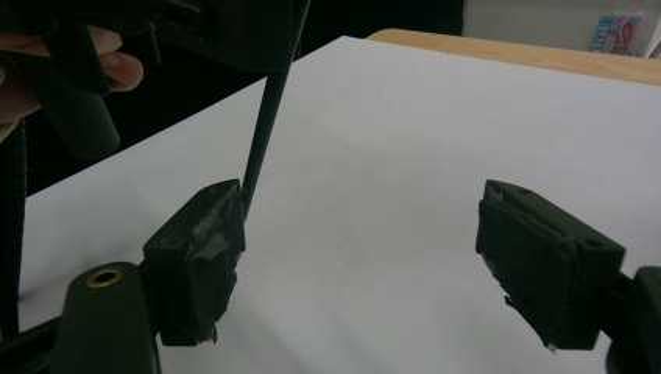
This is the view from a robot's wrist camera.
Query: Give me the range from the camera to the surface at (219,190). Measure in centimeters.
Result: Estimated at 9.0 cm.
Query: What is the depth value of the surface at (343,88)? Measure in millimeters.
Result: It's about 417 mm away.
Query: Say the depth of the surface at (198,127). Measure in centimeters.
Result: 41.9 cm or so.
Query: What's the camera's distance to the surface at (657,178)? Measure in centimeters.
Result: It's 22.1 cm away.
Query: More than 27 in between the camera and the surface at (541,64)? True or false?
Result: False
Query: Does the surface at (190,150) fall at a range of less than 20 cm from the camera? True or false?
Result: False
